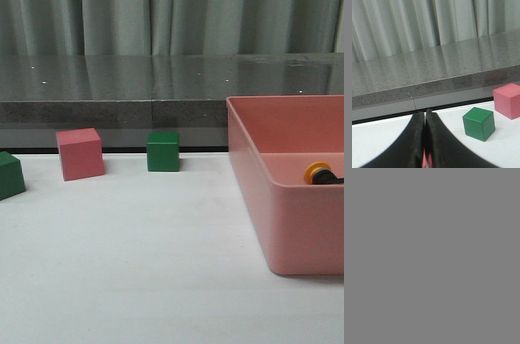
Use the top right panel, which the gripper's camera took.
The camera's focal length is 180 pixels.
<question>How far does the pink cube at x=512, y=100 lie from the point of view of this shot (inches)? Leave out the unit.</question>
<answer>17.0</answer>
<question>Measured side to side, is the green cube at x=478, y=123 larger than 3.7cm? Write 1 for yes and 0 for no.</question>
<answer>1</answer>
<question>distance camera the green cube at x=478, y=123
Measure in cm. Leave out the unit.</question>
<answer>38.7</answer>
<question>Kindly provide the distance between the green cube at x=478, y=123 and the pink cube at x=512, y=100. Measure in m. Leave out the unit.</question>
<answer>0.111</answer>
